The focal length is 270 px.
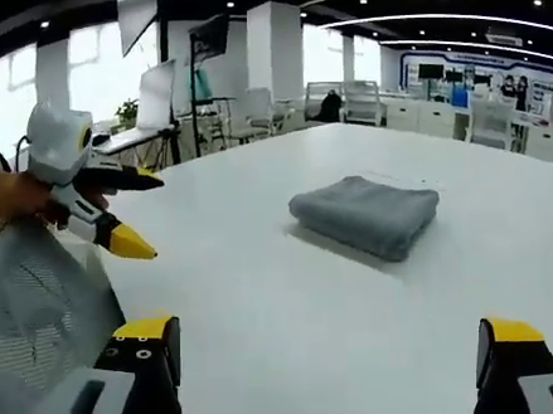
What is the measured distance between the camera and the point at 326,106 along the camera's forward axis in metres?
2.86

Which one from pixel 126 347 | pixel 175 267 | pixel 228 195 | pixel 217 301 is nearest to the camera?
pixel 126 347

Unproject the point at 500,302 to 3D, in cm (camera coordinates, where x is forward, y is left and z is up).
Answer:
(20.4, -24.3, -11.1)

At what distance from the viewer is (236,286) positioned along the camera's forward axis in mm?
309

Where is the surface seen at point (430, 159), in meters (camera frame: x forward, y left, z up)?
(0.679, -0.445, 0.142)

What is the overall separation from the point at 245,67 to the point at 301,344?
5.53m

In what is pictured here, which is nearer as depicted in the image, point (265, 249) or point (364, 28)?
point (265, 249)

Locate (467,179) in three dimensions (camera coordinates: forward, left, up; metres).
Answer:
(0.521, -0.458, 0.068)

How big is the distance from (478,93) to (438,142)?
254.9cm

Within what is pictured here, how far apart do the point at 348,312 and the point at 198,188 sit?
1.589ft

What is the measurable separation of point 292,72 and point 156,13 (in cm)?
444.0

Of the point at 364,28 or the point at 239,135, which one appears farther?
the point at 364,28

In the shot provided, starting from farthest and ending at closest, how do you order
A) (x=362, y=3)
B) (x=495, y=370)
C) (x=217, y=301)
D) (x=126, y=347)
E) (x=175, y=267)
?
(x=362, y=3)
(x=175, y=267)
(x=217, y=301)
(x=126, y=347)
(x=495, y=370)

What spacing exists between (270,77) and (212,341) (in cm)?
466.8

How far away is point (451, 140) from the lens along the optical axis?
2.929 ft

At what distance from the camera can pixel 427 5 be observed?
3489mm

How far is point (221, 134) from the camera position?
10.900 ft

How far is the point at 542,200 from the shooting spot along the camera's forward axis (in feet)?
1.24

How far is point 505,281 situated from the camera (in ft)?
0.75

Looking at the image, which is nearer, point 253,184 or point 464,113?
point 253,184

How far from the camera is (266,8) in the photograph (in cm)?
379.0

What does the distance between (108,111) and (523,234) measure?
493.4cm

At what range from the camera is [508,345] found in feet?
0.19
